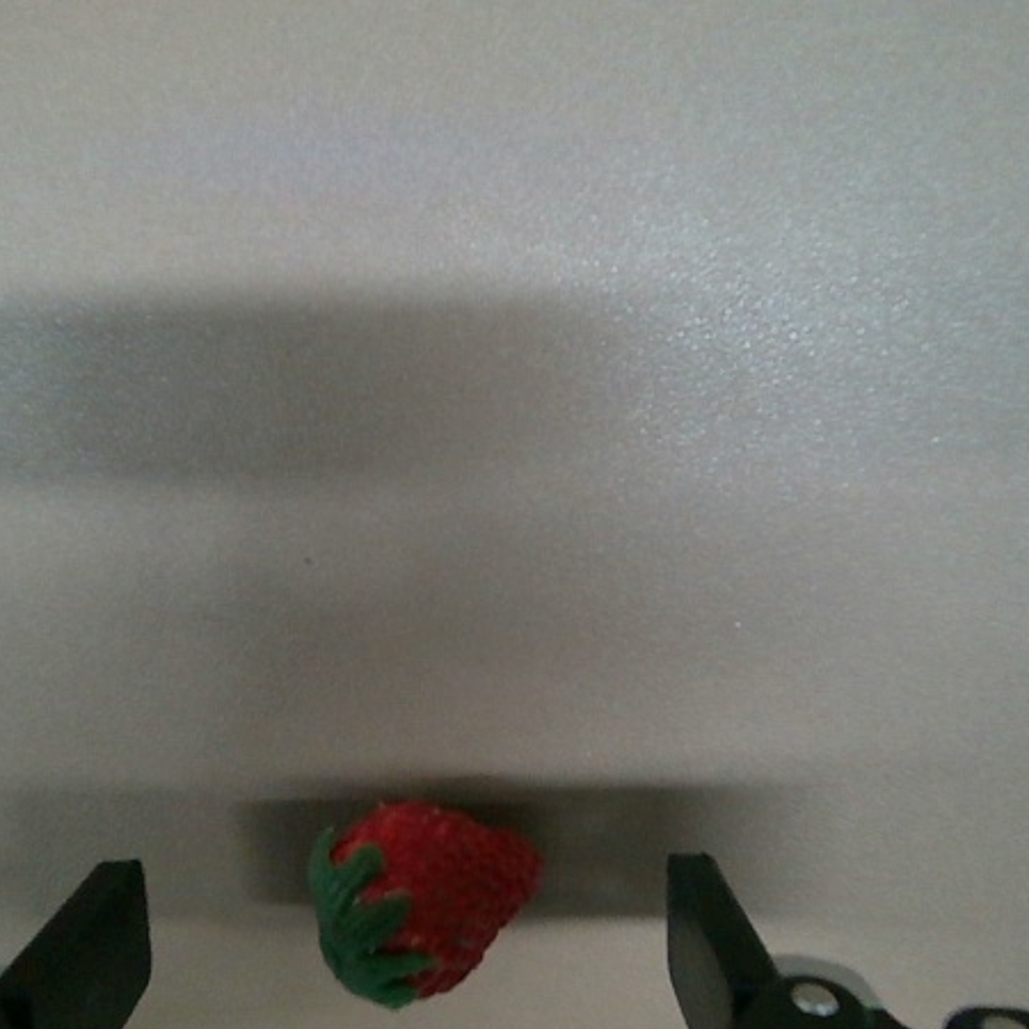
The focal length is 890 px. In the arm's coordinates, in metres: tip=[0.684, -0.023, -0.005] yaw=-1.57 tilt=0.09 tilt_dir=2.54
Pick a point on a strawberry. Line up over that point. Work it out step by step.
Strawberry: at (419, 886)
Where the gripper would land: (409, 874)
Gap right in the picture ≈ 0.004 m
Gap up in the picture ≈ 0.008 m
Picture right, in the arm's axes = (cos(yaw), sin(yaw)) = (cos(-1.57), sin(-1.57)) = (0.001, -1.000)
Picture up, in the arm's axes = (-sin(yaw), cos(yaw)) = (1.000, 0.001)
Move = gap right × picture right + gap up × picture up = 0.004 × (0.001, -1.000) + 0.008 × (1.000, 0.001) = (0.008, -0.004) m
Target = tip + move = (0.684, -0.023) + (0.008, -0.004) = (0.692, -0.027) m
Distance to move = √(0.008² + (-0.004)²) = 0.009 m
Lined up already (within 0.02 m)? 0.009 < 0.02, so yes
